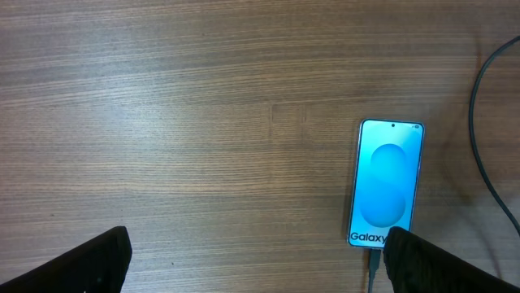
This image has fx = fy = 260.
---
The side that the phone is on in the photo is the right.
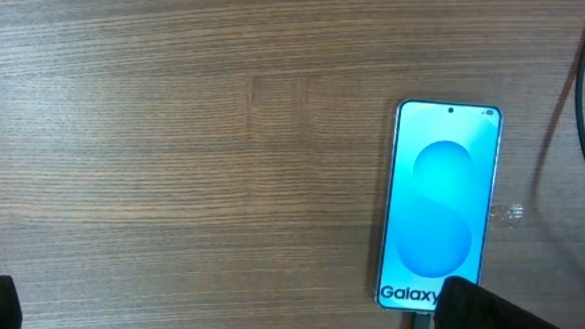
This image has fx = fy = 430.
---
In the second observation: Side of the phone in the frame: right.
